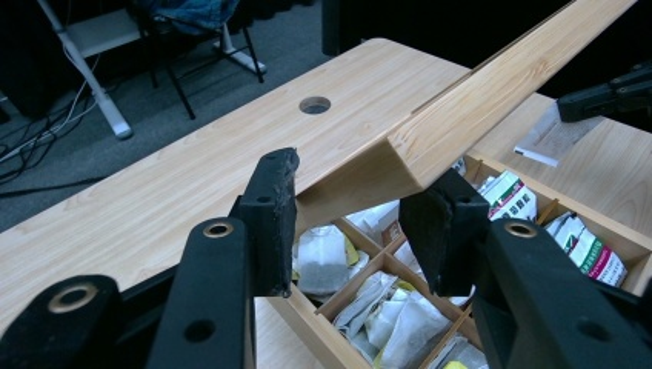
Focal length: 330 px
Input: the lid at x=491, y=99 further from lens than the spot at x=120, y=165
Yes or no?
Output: no
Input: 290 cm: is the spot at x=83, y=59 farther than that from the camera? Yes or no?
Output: no
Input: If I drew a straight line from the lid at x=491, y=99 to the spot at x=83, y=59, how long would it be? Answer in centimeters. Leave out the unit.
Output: 200.6
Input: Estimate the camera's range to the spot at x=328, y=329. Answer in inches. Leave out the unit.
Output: 8.6
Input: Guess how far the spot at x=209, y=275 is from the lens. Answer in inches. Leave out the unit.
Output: 2.4
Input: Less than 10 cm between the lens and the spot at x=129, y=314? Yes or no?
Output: yes
